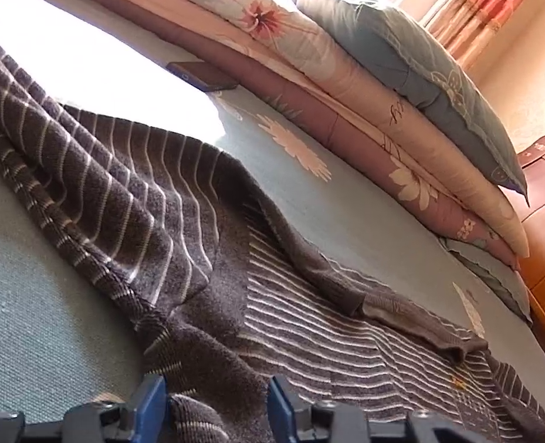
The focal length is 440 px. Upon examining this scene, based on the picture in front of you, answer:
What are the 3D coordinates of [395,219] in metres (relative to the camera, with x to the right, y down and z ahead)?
(0.230, -0.007, 0.797)

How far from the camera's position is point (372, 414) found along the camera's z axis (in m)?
0.272

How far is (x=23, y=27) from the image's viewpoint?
0.396m

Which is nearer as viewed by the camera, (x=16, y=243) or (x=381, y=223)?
(x=16, y=243)

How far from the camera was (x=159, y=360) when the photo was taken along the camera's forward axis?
18.2cm

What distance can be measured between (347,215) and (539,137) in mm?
1507

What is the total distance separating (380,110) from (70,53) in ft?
2.064

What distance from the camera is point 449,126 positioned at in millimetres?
915

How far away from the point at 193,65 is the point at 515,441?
708mm

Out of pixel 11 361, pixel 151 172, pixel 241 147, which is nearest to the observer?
pixel 11 361

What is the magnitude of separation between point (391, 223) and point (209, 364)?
24.05 inches

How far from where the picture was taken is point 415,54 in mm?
781

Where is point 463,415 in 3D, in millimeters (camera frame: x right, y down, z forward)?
(194, 180, 370)

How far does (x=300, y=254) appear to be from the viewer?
0.355 m

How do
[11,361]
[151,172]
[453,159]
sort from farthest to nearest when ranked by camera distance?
[453,159] → [151,172] → [11,361]

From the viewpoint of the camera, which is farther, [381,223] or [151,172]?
[381,223]

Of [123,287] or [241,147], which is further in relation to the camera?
[241,147]

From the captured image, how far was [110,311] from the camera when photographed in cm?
19.5

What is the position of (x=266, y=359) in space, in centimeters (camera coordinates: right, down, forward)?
(-0.3, 7.7, 23.8)

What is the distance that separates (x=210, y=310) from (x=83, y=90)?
255 mm

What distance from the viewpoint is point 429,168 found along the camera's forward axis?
0.953m

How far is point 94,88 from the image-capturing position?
0.377m

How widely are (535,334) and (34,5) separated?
4.436ft
